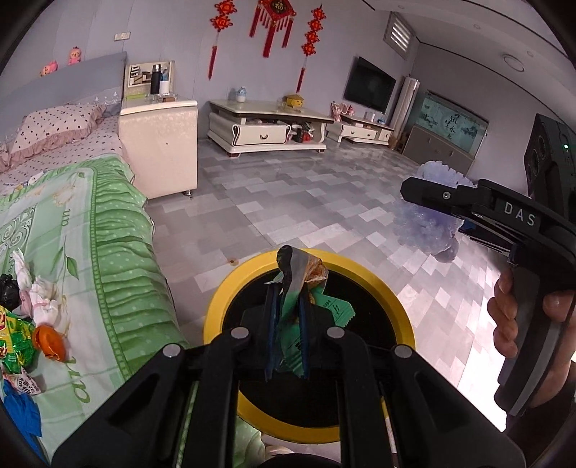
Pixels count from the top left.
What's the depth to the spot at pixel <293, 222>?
134 cm.
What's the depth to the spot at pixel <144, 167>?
99 cm.
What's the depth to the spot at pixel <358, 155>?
300 cm.
